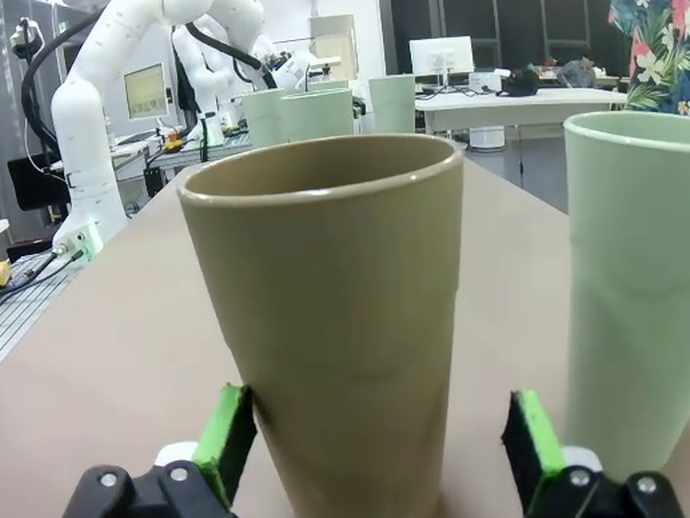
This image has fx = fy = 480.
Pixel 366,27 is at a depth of five hundred sixty-five centimetres.
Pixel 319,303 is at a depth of twelve centimetres.
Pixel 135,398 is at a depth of thirty-one centimetres.
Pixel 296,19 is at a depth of five hundred fifty-seven centimetres.
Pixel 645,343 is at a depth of sixteen centimetres.
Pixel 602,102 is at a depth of one hundred eighty-two centimetres.
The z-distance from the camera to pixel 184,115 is three hundred seventeen centimetres.
